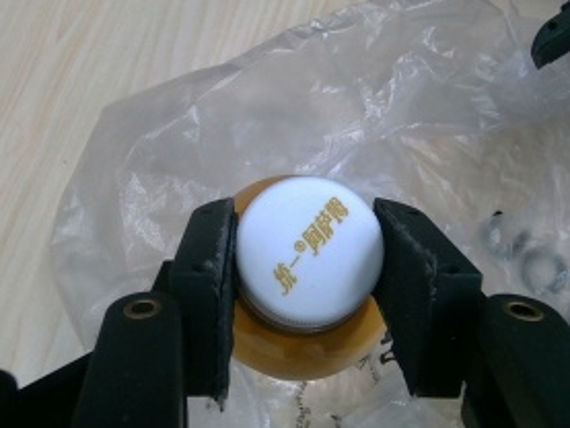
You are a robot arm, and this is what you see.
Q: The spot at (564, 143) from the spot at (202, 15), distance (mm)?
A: 243mm
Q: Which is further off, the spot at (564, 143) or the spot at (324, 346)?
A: The spot at (564, 143)
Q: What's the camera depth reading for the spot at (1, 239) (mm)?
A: 251mm
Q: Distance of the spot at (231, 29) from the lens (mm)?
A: 295mm
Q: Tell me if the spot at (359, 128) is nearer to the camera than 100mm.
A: Nope
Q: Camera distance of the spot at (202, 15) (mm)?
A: 298mm
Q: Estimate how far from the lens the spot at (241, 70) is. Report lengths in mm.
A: 229mm
